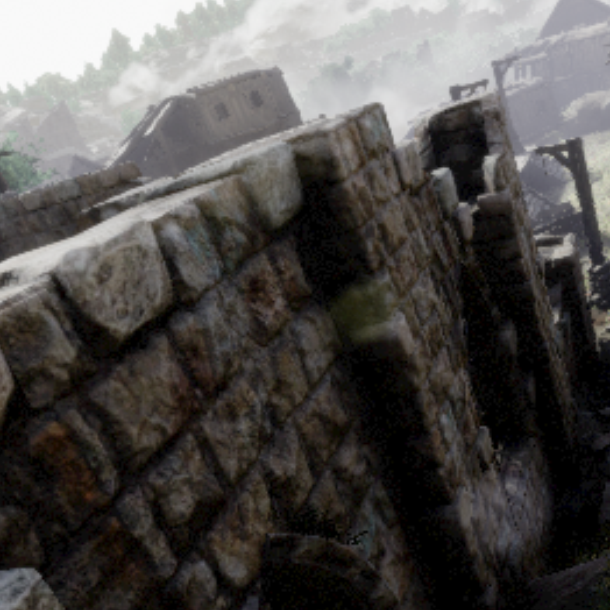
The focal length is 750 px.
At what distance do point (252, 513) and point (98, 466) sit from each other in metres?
1.10

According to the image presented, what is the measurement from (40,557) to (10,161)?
47818mm

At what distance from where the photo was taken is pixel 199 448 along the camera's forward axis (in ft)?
12.3

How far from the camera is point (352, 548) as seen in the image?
4.89 metres

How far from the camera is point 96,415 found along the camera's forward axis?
3246 millimetres

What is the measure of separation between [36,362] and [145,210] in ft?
5.18

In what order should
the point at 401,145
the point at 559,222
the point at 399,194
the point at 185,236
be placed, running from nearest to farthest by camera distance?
the point at 185,236 → the point at 399,194 → the point at 401,145 → the point at 559,222

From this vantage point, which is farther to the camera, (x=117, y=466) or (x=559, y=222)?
(x=559, y=222)

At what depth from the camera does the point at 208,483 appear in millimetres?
3760

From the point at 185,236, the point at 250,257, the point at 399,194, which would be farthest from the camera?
the point at 399,194

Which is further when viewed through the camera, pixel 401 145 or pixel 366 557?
pixel 401 145

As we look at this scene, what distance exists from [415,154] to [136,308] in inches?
184

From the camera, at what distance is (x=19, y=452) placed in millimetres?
2887

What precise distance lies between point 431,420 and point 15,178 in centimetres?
4610

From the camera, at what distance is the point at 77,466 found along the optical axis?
122 inches

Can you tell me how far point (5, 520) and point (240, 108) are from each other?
156 ft

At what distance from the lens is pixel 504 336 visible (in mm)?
9736

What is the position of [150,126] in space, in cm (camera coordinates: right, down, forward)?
(-927, -1082, 5067)

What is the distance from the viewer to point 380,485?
5461mm

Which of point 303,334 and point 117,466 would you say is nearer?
point 117,466

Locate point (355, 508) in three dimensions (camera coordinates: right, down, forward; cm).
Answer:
(35, 141, 503)

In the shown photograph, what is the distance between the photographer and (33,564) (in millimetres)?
2815

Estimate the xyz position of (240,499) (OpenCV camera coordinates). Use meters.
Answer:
(-0.33, 1.04, 3.96)
